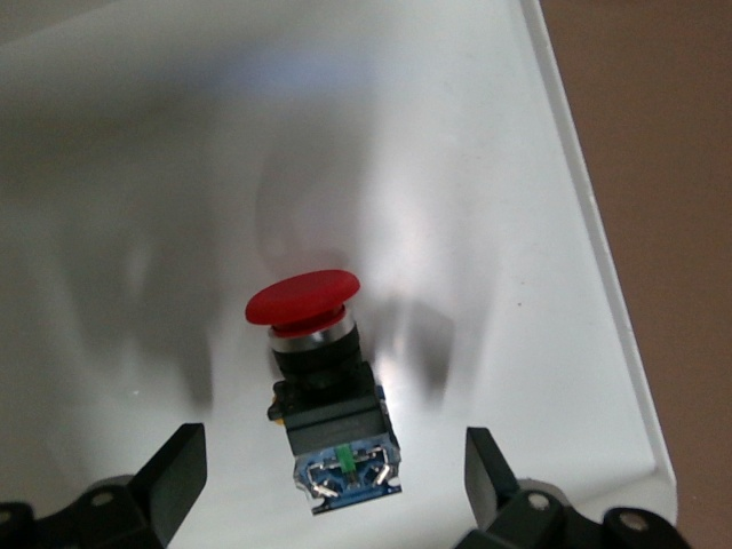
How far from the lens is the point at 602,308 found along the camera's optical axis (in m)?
0.18

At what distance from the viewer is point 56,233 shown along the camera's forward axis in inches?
6.10

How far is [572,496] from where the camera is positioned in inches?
7.76

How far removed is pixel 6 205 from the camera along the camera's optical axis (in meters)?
0.15

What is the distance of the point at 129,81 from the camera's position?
5.81 inches

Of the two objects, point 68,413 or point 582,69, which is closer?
point 68,413

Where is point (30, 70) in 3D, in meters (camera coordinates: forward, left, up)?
(0.145, 0.112, 0.068)

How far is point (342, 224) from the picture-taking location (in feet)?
0.54

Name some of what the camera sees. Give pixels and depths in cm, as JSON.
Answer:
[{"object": "drawer floor", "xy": [458, 172], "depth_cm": 16.5}, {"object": "button", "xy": [327, 379], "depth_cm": 14.3}]

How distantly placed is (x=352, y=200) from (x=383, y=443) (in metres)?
0.09

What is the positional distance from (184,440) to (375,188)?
0.346 feet

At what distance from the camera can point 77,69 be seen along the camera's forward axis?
14.6cm

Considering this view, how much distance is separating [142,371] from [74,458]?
0.142 ft

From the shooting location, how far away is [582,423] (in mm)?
191

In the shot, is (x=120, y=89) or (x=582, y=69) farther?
(x=582, y=69)

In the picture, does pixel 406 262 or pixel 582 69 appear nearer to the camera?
pixel 406 262

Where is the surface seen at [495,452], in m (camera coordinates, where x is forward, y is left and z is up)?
(0.128, -0.037, -0.051)

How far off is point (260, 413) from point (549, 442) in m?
0.12
